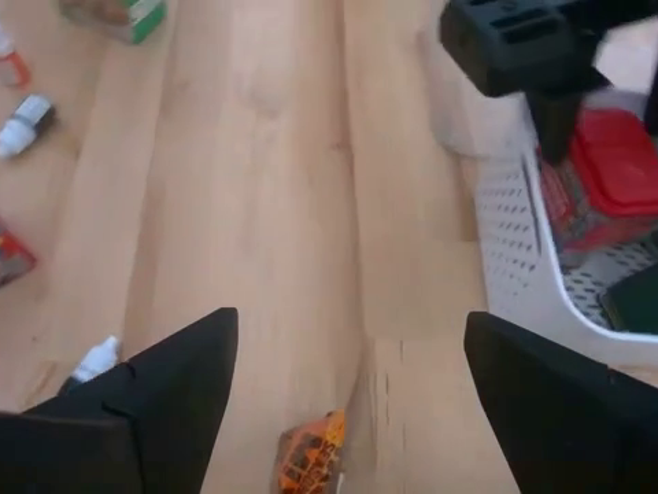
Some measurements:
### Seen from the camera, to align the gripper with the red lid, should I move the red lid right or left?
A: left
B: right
A: left

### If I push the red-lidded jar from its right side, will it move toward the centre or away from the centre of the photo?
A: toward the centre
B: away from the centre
A: toward the centre

